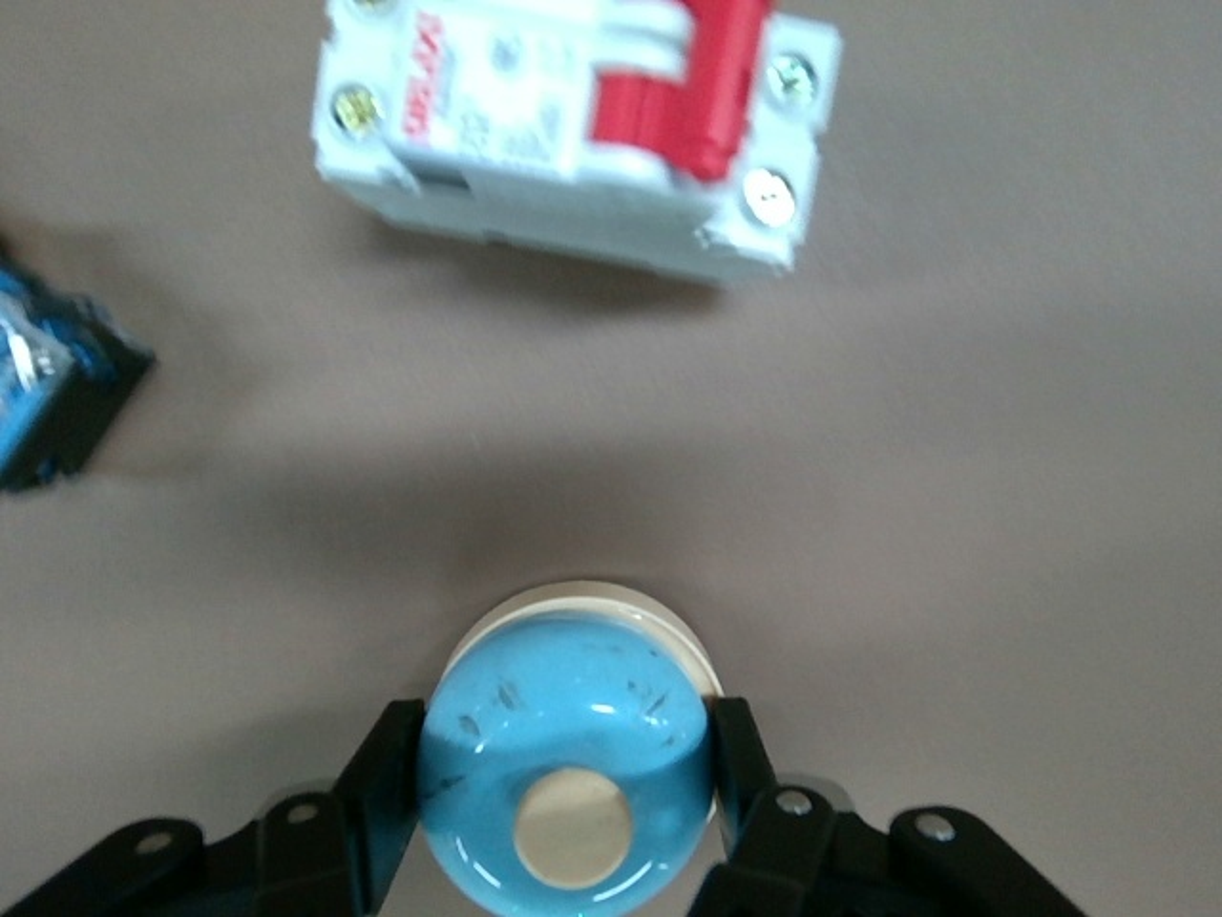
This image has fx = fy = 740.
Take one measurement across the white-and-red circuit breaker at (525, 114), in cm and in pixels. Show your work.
True size ≈ 7.7 cm
Endpoints: (316, 88), (820, 153)
Size in pixels = √((820 - 316)² + (153 - 88)²) = 508 px
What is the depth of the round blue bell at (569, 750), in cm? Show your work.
True size ≈ 5.3 cm
Endpoints: (421, 742), (711, 759)
Size in pixels = √((711 - 421)² + (759 - 742)²) = 290 px
Distance = focal length · true size / size in pixels = 740 · 5.3 / 290 = 13.5 cm
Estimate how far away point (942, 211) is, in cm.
15.7
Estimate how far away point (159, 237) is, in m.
0.147
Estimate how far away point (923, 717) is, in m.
0.174
